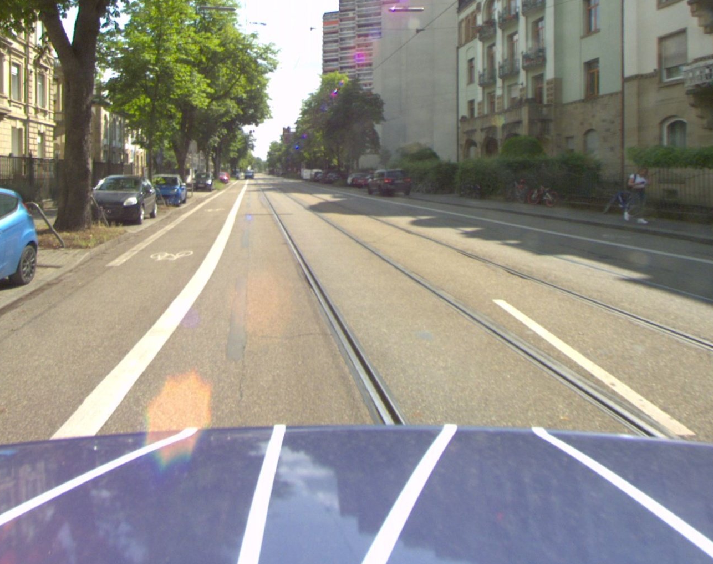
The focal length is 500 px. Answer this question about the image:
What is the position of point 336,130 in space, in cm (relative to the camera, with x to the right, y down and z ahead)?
(-256, -1802, 5876)

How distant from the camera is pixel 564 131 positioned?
30.0m

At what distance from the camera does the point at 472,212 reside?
68.2 ft

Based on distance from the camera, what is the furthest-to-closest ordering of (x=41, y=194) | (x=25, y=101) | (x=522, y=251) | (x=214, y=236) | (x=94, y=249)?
(x=25, y=101), (x=41, y=194), (x=214, y=236), (x=522, y=251), (x=94, y=249)

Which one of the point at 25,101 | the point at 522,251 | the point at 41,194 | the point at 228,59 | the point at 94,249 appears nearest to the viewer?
the point at 94,249

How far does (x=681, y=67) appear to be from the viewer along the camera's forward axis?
75.2 ft

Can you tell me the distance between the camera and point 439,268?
29.4 ft

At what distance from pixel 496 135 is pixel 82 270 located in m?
30.2

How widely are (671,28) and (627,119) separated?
429cm

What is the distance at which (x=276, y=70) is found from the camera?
24.7m

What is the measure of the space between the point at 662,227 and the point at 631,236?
1389 millimetres

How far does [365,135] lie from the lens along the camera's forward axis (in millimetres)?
58011

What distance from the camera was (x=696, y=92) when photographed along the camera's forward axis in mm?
20052

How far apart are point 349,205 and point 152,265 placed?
583 inches

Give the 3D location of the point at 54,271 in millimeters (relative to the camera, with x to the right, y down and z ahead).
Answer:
(-5225, -132, 8184)

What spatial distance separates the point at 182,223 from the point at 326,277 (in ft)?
31.9

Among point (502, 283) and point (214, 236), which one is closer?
point (502, 283)

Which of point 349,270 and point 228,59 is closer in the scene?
point 349,270

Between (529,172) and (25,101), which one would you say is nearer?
(529,172)

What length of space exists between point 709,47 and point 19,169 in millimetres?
26136

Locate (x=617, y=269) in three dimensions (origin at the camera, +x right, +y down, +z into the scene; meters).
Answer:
(4.32, -0.31, 9.47)

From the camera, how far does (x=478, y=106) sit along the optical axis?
40.2 m

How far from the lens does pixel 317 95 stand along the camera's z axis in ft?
218
